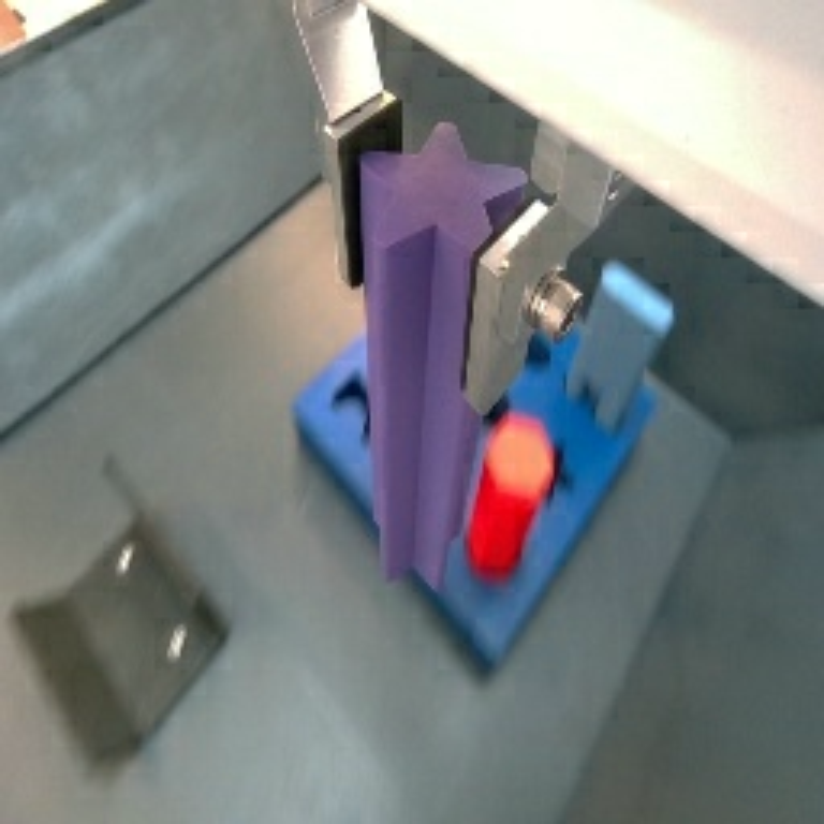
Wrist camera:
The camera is forty-one centimetres above the table.
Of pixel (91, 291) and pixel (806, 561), pixel (806, 561) is higher.
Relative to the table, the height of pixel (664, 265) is eight centimetres.
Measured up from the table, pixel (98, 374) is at zero centimetres.
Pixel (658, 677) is two centimetres above the table.
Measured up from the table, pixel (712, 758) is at six centimetres.
